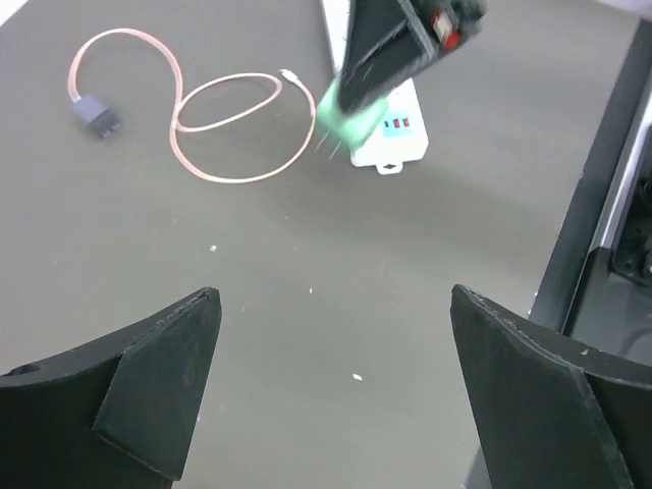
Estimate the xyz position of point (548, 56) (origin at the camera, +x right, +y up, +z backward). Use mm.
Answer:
(264, 229, -478)

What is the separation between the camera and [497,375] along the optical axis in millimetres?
105

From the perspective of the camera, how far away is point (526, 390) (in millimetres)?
89

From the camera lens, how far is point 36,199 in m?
0.41

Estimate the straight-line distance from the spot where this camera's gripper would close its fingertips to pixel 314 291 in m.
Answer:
0.23

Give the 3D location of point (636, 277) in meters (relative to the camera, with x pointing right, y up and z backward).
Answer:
(0.293, -0.031, -0.378)

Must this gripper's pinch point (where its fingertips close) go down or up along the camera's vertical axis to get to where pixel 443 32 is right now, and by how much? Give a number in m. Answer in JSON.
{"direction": "up", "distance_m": 0.133}

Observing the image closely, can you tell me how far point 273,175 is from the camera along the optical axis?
0.42 meters

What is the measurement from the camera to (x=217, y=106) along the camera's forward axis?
0.45 m

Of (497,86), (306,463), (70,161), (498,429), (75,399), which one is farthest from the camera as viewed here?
(497,86)

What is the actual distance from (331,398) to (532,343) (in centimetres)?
28.8

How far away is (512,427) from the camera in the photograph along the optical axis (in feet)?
0.32

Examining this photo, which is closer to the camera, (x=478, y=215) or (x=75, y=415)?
(x=75, y=415)

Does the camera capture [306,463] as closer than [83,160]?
Yes

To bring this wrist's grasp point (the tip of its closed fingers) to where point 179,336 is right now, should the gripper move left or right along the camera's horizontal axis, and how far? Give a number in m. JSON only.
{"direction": "left", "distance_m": 0.044}

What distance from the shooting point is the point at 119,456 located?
8.2 cm

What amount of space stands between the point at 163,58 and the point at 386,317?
0.40 meters

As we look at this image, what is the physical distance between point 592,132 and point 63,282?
22.86 inches

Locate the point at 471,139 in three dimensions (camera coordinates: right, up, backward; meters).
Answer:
(0.155, 0.118, -0.439)

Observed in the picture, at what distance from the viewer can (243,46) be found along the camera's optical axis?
481 millimetres

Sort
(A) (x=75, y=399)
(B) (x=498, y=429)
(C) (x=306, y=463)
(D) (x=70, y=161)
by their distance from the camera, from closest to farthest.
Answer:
1. (A) (x=75, y=399)
2. (B) (x=498, y=429)
3. (C) (x=306, y=463)
4. (D) (x=70, y=161)

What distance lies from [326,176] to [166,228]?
0.17m

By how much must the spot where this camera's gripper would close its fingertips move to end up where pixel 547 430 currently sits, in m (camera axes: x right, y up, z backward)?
(0.043, -0.019, 0.069)

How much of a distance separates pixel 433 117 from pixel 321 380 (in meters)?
0.31

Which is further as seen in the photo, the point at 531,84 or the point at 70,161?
the point at 531,84

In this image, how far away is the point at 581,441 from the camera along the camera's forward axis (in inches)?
2.73

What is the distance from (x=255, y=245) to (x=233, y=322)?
7.8 centimetres
